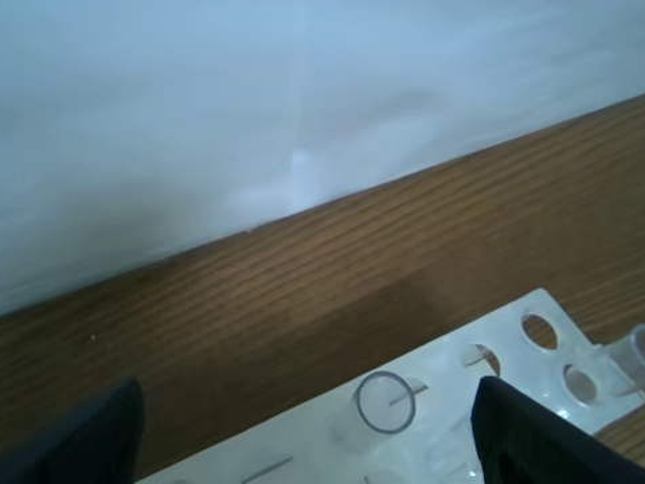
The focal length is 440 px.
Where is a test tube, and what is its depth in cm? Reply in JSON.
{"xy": [378, 412], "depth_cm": 15.7}
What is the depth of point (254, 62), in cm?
21.4
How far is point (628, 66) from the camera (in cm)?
37.6
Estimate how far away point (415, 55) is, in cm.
25.8
